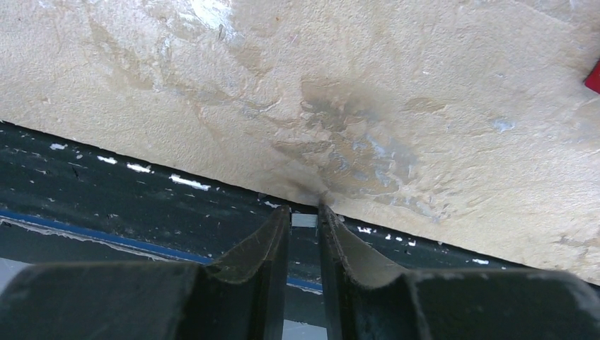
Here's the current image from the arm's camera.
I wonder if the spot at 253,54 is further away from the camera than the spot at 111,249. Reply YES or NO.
NO.
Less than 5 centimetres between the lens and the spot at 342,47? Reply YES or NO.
NO.
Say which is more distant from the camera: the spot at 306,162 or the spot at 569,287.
The spot at 306,162.
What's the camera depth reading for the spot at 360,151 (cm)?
12.7 centimetres.
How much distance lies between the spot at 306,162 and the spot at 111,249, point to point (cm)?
12.9 centimetres.
